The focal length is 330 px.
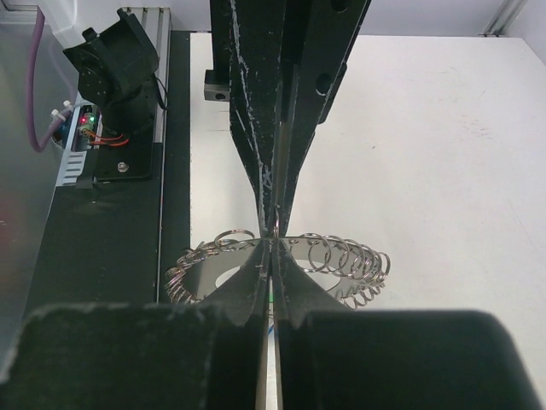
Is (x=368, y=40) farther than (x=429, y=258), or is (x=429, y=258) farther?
(x=368, y=40)

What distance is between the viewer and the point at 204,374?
3.0cm

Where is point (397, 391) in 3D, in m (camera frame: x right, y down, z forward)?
(0.011, 0.016, 0.029)

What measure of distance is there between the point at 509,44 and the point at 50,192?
87.5 centimetres

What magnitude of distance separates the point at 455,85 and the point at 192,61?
47.2cm

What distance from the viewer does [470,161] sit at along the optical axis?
0.501 m

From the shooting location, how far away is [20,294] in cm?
34.6

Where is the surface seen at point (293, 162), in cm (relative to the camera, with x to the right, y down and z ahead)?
(1.0, -2.3, 16.4)

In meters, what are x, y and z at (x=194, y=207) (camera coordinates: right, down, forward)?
(-0.101, -0.003, 0.424)

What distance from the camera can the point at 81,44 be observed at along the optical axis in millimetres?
335

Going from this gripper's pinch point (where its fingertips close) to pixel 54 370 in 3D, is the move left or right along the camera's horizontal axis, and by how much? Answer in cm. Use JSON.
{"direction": "left", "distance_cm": 1.9}

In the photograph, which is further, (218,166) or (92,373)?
(218,166)

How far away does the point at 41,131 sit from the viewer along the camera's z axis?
464 mm

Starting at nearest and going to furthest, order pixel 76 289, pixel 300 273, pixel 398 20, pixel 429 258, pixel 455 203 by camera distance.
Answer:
1. pixel 300 273
2. pixel 76 289
3. pixel 429 258
4. pixel 455 203
5. pixel 398 20

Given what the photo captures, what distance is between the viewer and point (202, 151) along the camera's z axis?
471mm

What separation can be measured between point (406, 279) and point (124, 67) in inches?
15.76

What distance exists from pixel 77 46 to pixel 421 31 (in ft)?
2.328

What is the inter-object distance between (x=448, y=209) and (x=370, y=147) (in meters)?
0.140

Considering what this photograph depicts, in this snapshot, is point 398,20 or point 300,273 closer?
point 300,273

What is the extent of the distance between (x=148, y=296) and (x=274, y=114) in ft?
0.918

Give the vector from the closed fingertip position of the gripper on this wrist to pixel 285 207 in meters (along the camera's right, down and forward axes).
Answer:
(0.007, -0.019, 0.023)

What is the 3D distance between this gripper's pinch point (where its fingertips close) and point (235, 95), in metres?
0.089

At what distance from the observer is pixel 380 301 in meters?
0.377

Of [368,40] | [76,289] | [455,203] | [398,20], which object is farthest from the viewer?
[398,20]

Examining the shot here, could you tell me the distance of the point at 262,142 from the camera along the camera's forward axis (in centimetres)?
15.8

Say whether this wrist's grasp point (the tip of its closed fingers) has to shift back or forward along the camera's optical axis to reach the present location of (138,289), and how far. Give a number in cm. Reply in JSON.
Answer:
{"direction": "forward", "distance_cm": 20.8}

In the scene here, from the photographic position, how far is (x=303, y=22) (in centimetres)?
13.3
